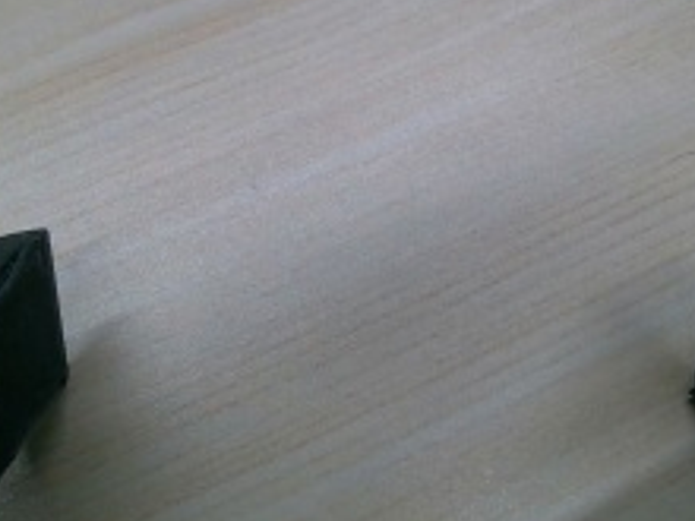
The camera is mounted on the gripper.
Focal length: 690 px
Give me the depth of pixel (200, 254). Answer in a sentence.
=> The camera is 106 mm from pixel (200, 254).
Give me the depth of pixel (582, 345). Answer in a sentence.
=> The camera is 102 mm from pixel (582, 345).
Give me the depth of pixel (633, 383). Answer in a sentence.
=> The camera is 100 mm from pixel (633, 383).
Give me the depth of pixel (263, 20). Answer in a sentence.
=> The camera is 125 mm from pixel (263, 20).
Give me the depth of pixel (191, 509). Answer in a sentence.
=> The camera is 91 mm from pixel (191, 509).
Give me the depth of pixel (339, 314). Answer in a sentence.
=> The camera is 103 mm from pixel (339, 314).
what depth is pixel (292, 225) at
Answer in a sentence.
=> It's 108 mm away.
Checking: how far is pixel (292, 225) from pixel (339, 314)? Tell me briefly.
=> 16 mm or so.
